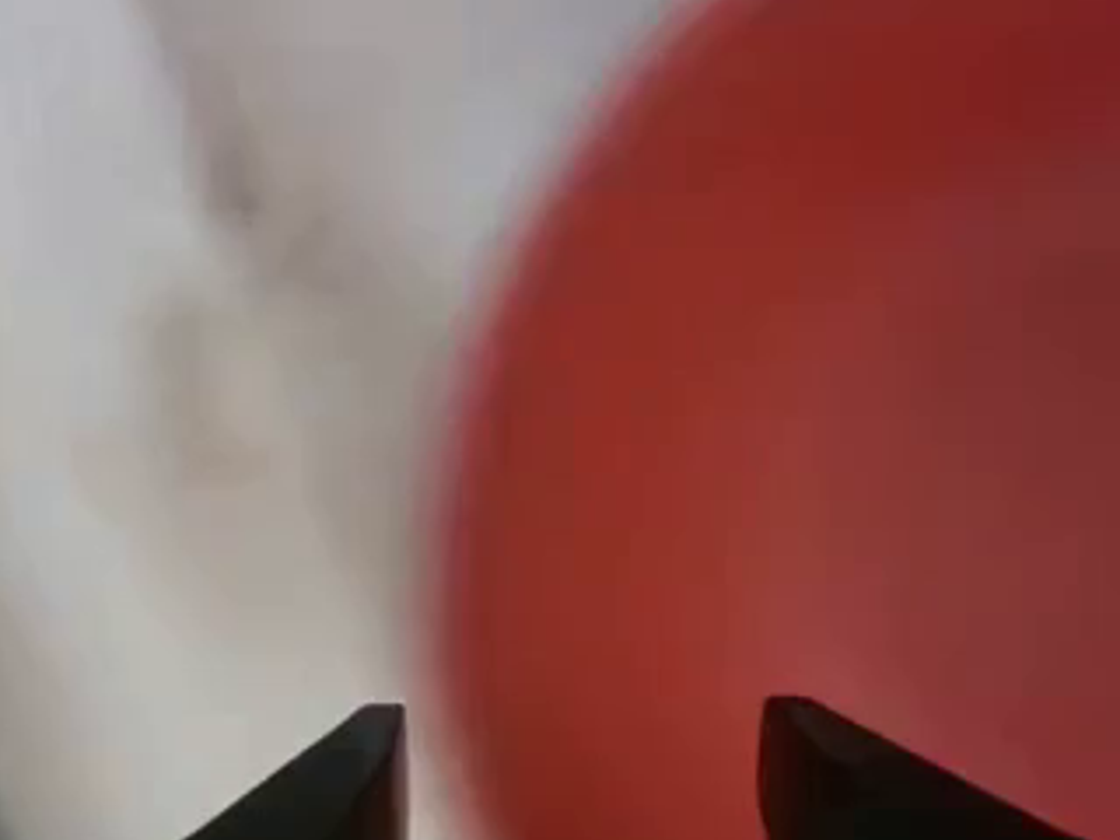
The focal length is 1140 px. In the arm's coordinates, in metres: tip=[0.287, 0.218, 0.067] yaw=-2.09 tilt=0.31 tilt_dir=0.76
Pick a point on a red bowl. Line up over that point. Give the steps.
Red bowl: pixel (1023, 439)
Spot straight below the gripper: (623, 665)
Error right in the picture ≈ 0.046 m
Error up in the picture ≈ 0.022 m
Picture right, in the arm's axes = (cos(yaw), sin(yaw)) = (cos(-2.09), sin(-2.09)) = (-0.496, -0.868)
Picture up, in the arm's axes = (-sin(yaw), cos(yaw)) = (0.868, -0.496)
Move = error right × picture right + error up × picture up = 0.046 × (-0.496, -0.868) + 0.022 × (0.868, -0.496) = (-0.004, -0.051) m
Goal = tip + move = (0.287, 0.218) + (-0.004, -0.051) = (0.283, 0.167) m
Length of the move = √((-0.004)² + (-0.051)²) = 0.051 m
Lined up before the move (within 0.02 m)? 0.051 ≥ 0.02, so no
